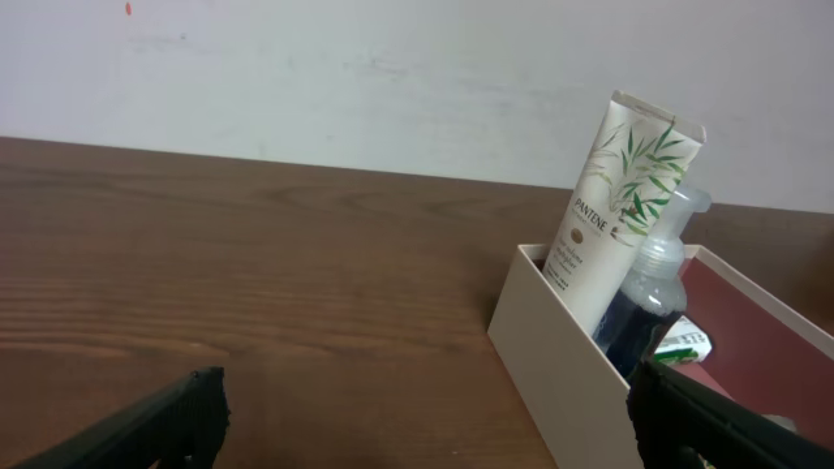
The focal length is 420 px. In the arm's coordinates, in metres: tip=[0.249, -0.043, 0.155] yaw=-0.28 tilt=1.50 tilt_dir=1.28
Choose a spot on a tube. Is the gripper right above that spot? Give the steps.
Tube: at (613, 210)
Going straight down, the gripper lands: below the image
Error right in the image ~ 0.118 m
Error up in the image ~ 0.157 m
Image right, in the arm's axes = (cos(yaw), sin(yaw)) = (cos(-0.28), sin(-0.28)) = (0.961, -0.276)
Image up, in the arm's axes = (-sin(yaw), cos(yaw)) = (0.276, 0.961)
Move = error right * image right + error up * image up = 0.118 * (0.961, -0.276) + 0.157 * (0.276, 0.961) = (0.157, 0.118) m
Target = tip + move = (0.249, -0.043) + (0.157, 0.118) = (0.406, 0.075) m
Distance to move = sqrt(0.157**2 + 0.118**2) = 0.196 m
Lined up (within 0.02 m)? 0.196 >= 0.02, so no
